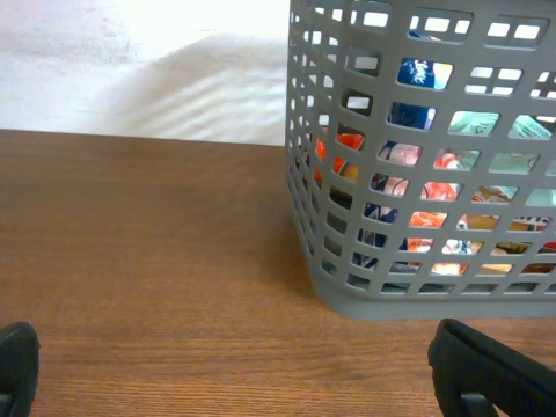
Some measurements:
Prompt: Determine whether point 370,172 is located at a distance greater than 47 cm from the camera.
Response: no

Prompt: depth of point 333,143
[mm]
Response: 252 mm

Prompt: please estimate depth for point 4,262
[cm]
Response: 33 cm

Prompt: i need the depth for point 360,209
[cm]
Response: 26 cm

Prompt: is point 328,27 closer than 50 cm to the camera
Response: yes

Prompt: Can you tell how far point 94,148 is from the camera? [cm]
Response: 55 cm

